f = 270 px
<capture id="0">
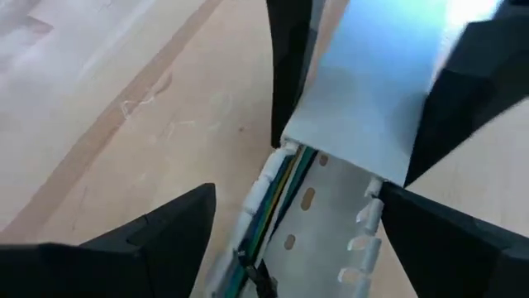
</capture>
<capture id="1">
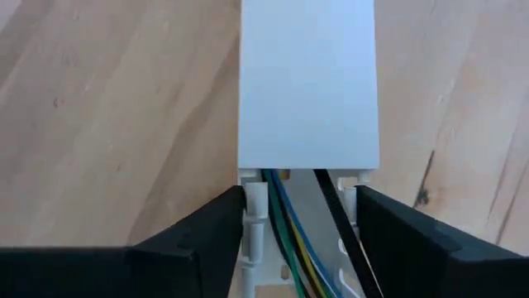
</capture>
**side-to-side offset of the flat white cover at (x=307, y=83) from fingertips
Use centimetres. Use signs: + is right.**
0.5

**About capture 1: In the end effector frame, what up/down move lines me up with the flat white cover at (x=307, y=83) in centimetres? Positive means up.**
4.6

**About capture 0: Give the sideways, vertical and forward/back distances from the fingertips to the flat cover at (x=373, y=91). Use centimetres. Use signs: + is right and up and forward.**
3.4, 4.1, 1.8

